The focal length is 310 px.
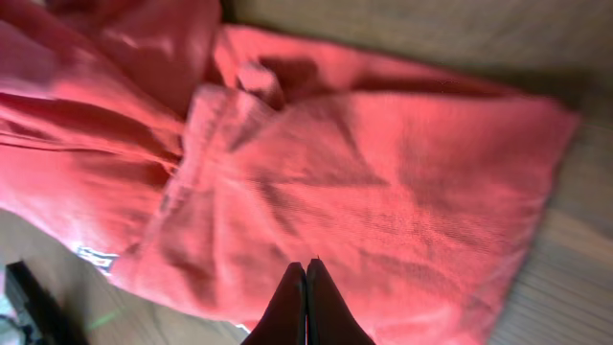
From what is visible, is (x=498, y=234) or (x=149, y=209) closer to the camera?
(x=498, y=234)

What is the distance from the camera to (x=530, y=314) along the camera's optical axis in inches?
5.95

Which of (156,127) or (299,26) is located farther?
(156,127)

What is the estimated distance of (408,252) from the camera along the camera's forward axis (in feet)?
0.569

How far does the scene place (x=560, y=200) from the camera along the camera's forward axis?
0.466 ft

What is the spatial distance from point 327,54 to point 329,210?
3.88 inches

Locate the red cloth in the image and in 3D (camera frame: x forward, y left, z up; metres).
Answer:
(402,182), at (0.174, -0.055, -0.006)

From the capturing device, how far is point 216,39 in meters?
0.235

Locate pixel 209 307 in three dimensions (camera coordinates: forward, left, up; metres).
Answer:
(0.224, 0.068, -0.099)

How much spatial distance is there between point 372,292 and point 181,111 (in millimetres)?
184

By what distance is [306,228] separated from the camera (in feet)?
0.649

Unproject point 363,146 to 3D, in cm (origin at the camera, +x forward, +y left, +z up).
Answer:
(18.3, -3.5, 1.5)

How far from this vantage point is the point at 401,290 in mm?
174

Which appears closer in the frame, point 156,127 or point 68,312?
point 156,127

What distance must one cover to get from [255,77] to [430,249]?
0.497 feet

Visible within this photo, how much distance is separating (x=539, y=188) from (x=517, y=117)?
35mm

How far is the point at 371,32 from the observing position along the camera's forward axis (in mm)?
183

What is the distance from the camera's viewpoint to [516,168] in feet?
0.486
